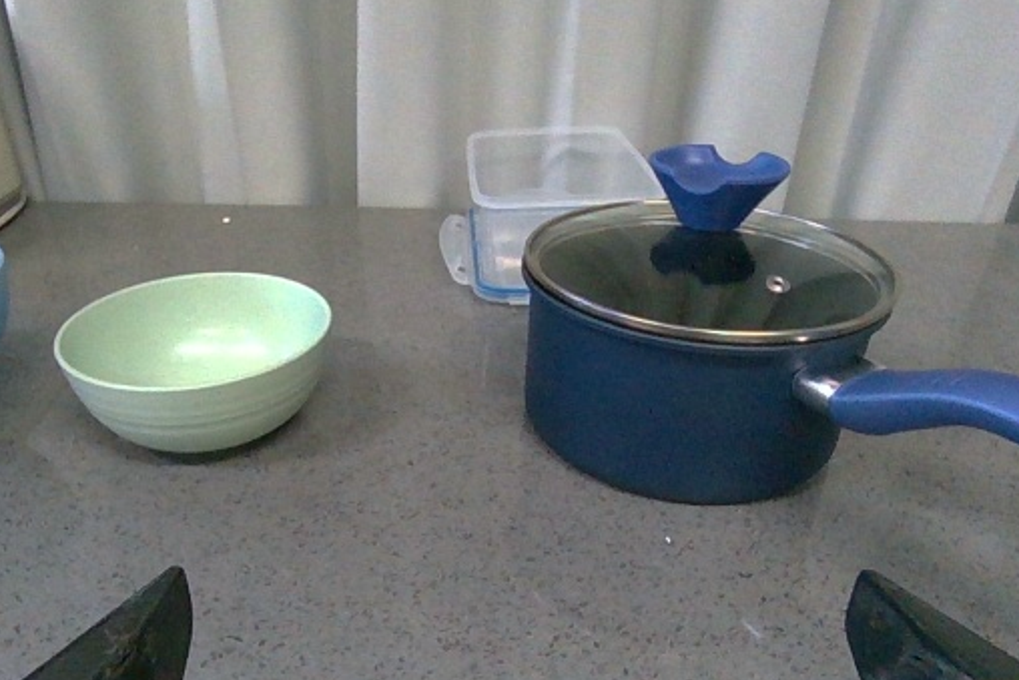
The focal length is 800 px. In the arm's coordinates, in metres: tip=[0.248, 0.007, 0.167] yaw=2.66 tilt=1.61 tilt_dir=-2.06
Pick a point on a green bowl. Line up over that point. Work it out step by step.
Green bowl: pixel (193, 360)
Spot straight below the gripper: below the image
Offset right in the image ≈ -0.151 m
Offset up in the image ≈ 0.336 m
Image right, in the arm's axes = (cos(yaw), sin(yaw)) = (cos(2.66), sin(2.66)) = (-0.886, 0.463)
Image up, in the arm's axes = (-sin(yaw), cos(yaw)) = (-0.463, -0.886)
Move = offset right × image right + offset up × image up = -0.151 × (-0.886, 0.463) + 0.336 × (-0.463, -0.886) = (-0.022, -0.368) m
New position = tip + move = (0.248, 0.007) + (-0.022, -0.368) = (0.226, -0.361) m
Distance to move = √((-0.022)² + (-0.368)²) = 0.369 m
Already lined up (within 0.02 m)? 0.369 ≥ 0.02, so no
